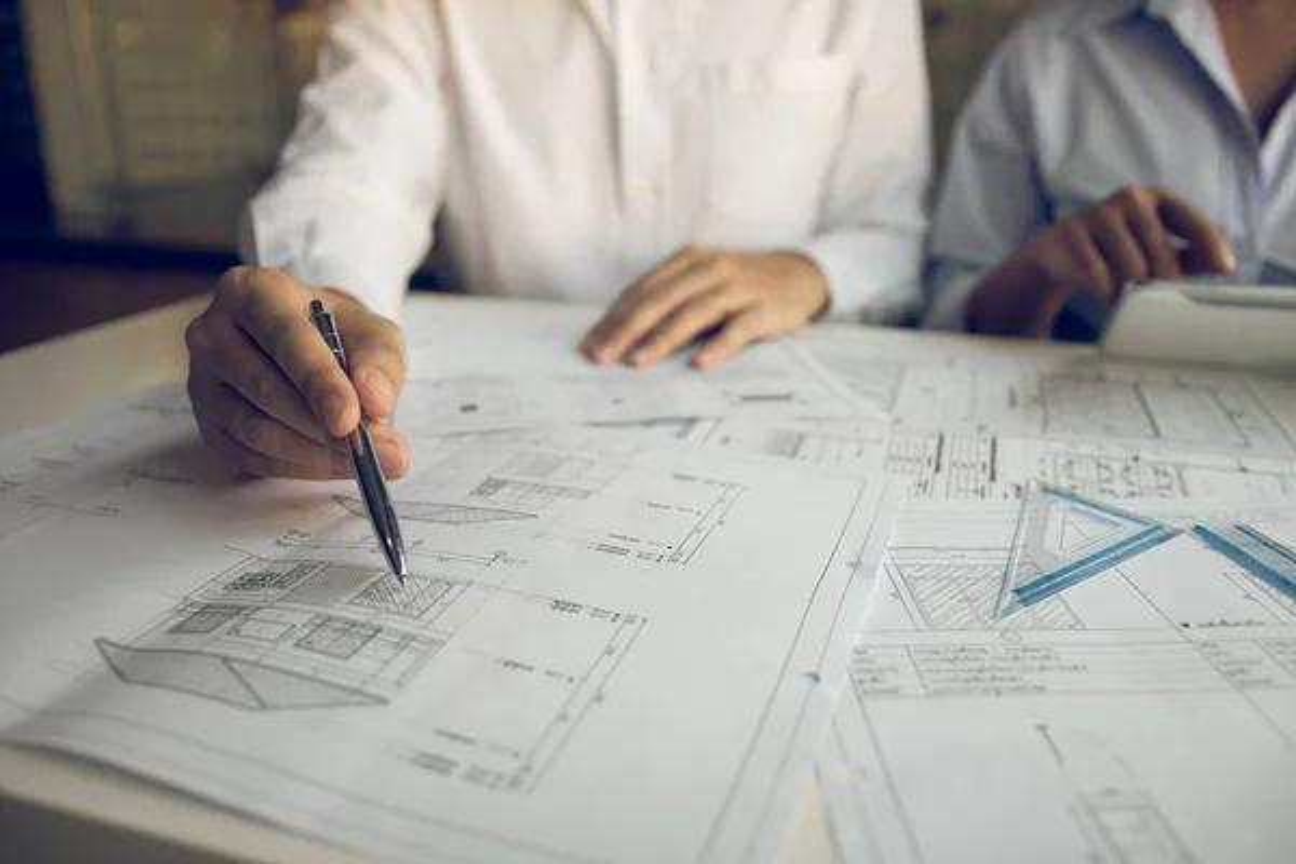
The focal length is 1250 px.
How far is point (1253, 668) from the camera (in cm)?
46.9
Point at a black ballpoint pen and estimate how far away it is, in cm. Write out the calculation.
Location: (366, 461)
Edge pixels: (318, 301), (402, 582)
Apparent size = √((402 - 318)² + (582 - 301)²) = 293 px
Actual size ≈ 12.5 cm
Depth = focal length · actual size / apparent size = 1250 · 12.5 / 293 = 53.3 cm
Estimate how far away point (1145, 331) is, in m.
0.803
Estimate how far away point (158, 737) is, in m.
0.426
